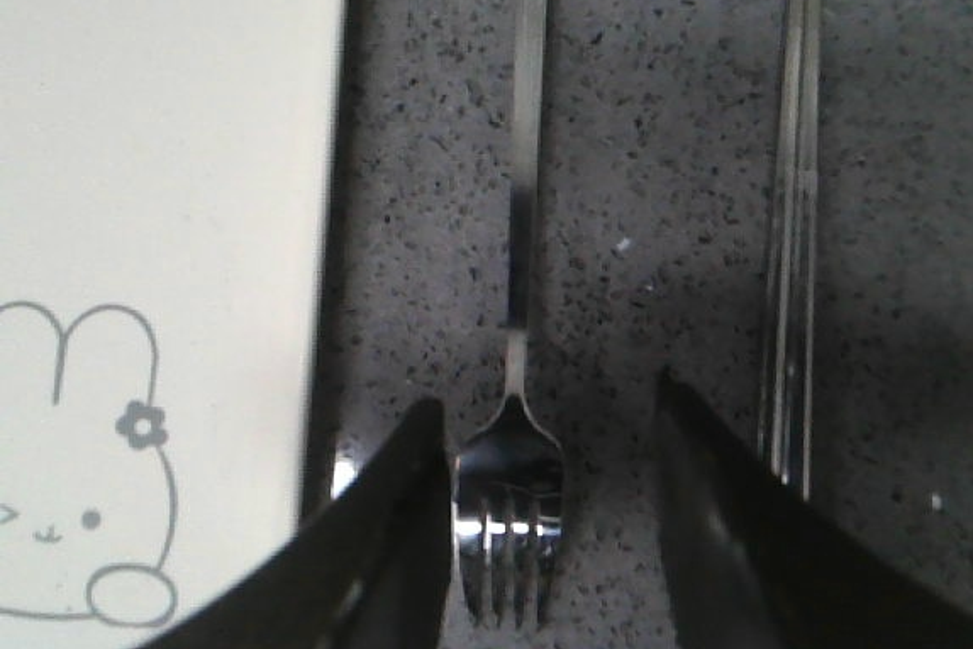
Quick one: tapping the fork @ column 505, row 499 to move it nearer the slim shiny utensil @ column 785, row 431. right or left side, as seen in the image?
left
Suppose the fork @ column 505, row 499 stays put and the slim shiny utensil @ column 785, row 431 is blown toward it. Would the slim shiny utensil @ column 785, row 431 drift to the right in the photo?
no
